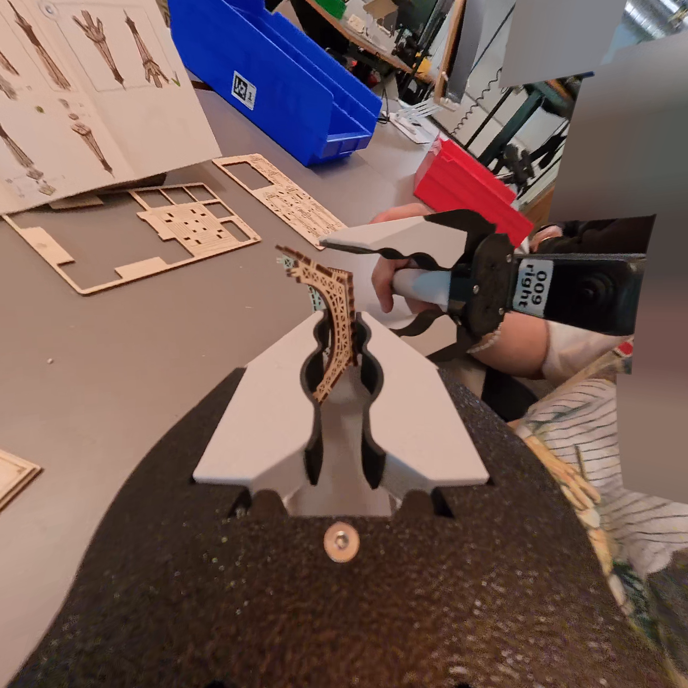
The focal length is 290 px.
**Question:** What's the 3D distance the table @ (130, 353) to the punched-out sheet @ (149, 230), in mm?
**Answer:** Around 122mm

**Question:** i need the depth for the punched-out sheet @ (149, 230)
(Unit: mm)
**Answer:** Around 244mm

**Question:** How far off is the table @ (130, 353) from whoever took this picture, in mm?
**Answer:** Around 184mm

